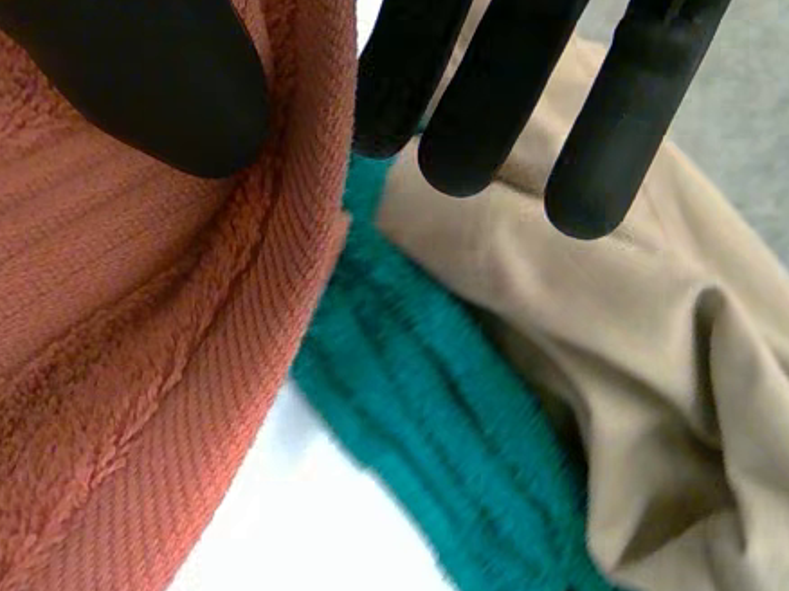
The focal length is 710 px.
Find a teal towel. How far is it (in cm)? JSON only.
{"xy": [447, 438], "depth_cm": 20.3}
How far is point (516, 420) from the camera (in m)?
0.201
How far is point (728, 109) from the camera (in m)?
0.540
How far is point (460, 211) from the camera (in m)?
0.197
